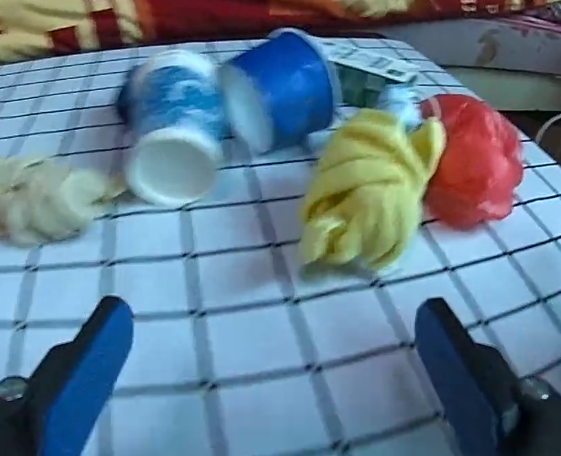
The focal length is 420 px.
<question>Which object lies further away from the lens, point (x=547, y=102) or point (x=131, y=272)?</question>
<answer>point (x=547, y=102)</answer>
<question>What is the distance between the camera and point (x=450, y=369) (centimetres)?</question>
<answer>9.1 cm</answer>
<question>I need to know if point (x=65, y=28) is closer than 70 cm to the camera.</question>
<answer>yes</answer>
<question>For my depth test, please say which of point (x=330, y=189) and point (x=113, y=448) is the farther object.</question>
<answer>point (x=330, y=189)</answer>
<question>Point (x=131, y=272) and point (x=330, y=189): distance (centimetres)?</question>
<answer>11.2 cm</answer>
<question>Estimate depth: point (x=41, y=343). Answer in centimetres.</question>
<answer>17.2 cm</answer>
